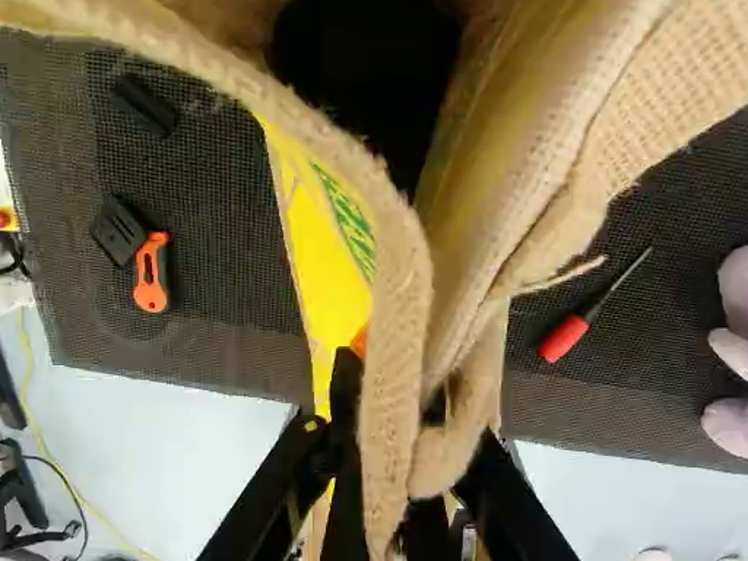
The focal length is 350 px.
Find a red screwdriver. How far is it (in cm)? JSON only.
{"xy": [569, 332], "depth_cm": 41.7}
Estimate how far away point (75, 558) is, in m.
1.78
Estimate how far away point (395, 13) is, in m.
0.27
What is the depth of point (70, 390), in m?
1.38
